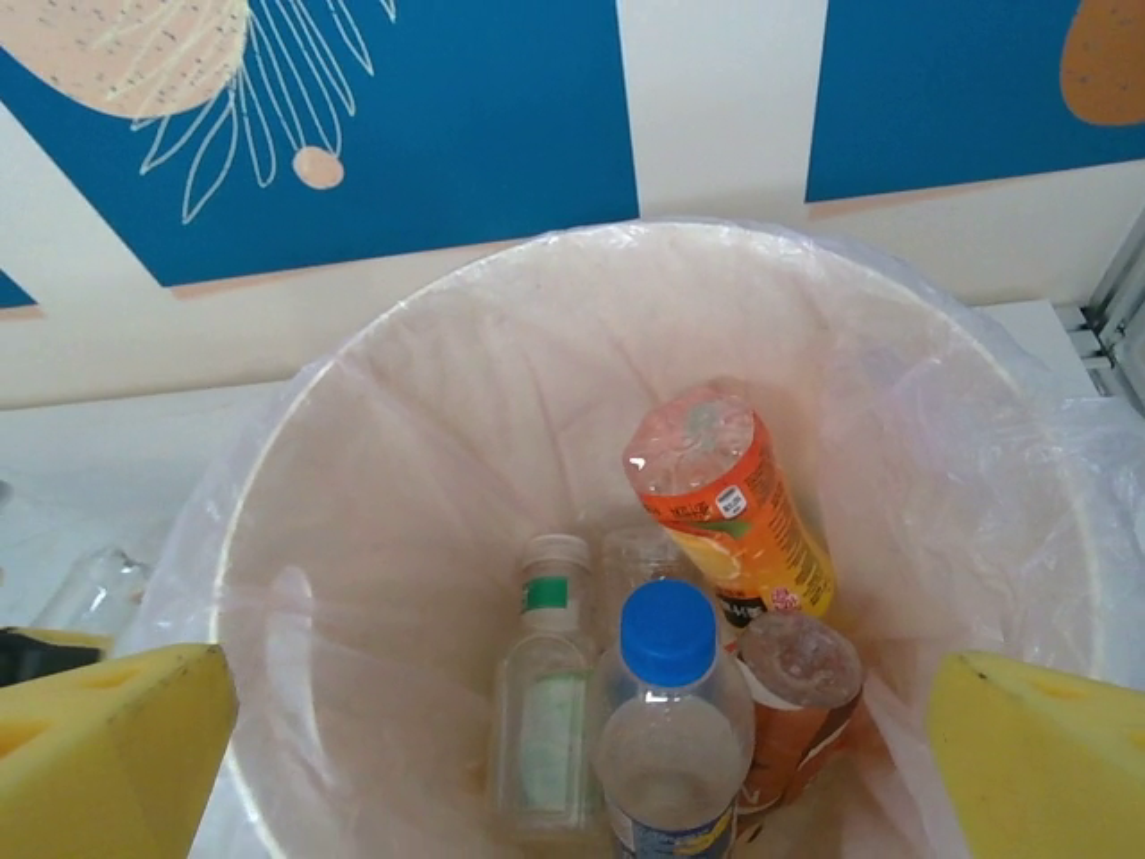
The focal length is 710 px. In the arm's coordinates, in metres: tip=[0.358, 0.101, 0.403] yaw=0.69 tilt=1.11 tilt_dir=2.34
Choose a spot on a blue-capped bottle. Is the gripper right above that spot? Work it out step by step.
Blue-capped bottle: pixel (671, 716)
Spot straight below the gripper: (662, 844)
Offset right in the image ≈ 0.008 m
Offset up in the image ≈ 0.031 m
Image right, in the arm's axes = (cos(yaw), sin(yaw)) = (cos(0.69), sin(0.69)) = (0.771, 0.637)
Image up, in the arm's axes = (-sin(yaw), cos(yaw)) = (-0.637, 0.771)
Move = offset right × image right + offset up × image up = 0.008 × (0.771, 0.637) + 0.031 × (-0.637, 0.771) = (-0.014, 0.029) m
Target = tip + move = (0.358, 0.101) + (-0.014, 0.029) = (0.344, 0.130) m
Distance to move = √((-0.014)² + 0.029²) = 0.032 m
Lined up (within 0.02 m)? 0.032 ≥ 0.02, so no
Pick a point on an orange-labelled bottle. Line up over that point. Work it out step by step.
Orange-labelled bottle: pixel (734, 510)
Spot straight below the gripper: (662, 844)
Offset right in the image ≈ 0.038 m
Offset up in the image ≈ 0.117 m
Image right, in the arm's axes = (cos(yaw), sin(yaw)) = (cos(0.69), sin(0.69)) = (0.771, 0.637)
Image up, in the arm's axes = (-sin(yaw), cos(yaw)) = (-0.637, 0.771)
Move = offset right × image right + offset up × image up = 0.038 × (0.771, 0.637) + 0.117 × (-0.637, 0.771) = (-0.045, 0.114) m
Target = tip + move = (0.358, 0.101) + (-0.045, 0.114) = (0.313, 0.215) m
Distance to move = √((-0.045)² + 0.114²) = 0.123 m
Lined up before moving (within 0.02 m)? 0.123 ≥ 0.02, so no
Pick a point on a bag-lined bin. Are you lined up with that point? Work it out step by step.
Bag-lined bin: pixel (360, 466)
Spot straight below the gripper: (662, 844)
Offset right in the image ≈ -0.120 m
Offset up in the image ≈ 0.139 m
Image right, in the arm's axes = (cos(yaw), sin(yaw)) = (cos(0.69), sin(0.69)) = (0.771, 0.637)
Image up, in the arm's axes = (-sin(yaw), cos(yaw)) = (-0.637, 0.771)
Move = offset right × image right + offset up × image up = -0.120 × (0.771, 0.637) + 0.139 × (-0.637, 0.771) = (-0.181, 0.031) m
Target = tip + move = (0.358, 0.101) + (-0.181, 0.031) = (0.177, 0.132) m
Distance to move = √((-0.181)² + 0.031²) = 0.184 m
Lined up (within 0.02 m)? 0.184 ≥ 0.02, so no
